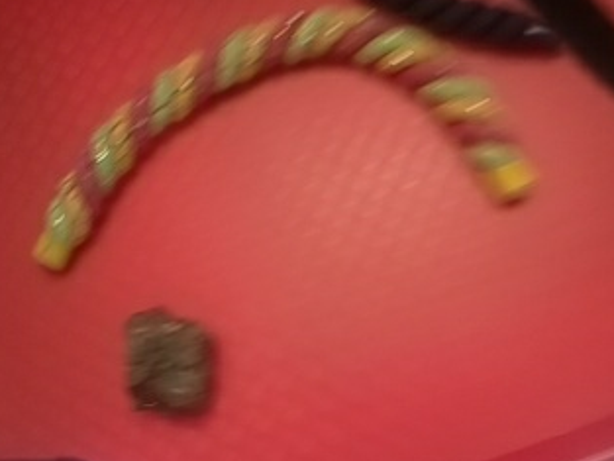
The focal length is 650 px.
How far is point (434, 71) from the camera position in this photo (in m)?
0.254

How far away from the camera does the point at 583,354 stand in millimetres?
232

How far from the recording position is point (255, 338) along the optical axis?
248mm

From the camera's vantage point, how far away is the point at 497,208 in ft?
0.811

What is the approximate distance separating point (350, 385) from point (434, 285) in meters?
0.049

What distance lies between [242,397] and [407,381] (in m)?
0.063

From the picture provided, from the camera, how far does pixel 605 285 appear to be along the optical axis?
236 mm

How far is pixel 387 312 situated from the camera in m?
0.244

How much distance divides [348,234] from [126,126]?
0.096m

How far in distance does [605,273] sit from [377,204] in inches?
3.57

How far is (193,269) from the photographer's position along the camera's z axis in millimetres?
257

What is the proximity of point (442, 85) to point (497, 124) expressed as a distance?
27 mm

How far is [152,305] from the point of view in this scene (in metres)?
0.256

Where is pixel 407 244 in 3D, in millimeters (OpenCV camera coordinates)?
(38, 5, 249)

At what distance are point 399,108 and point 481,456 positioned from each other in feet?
0.452

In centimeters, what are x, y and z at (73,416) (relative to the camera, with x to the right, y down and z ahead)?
(-9.1, 7.2, 25.2)

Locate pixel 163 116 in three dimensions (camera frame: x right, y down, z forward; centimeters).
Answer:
(-5.6, -4.5, 25.9)

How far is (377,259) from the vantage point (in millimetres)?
249
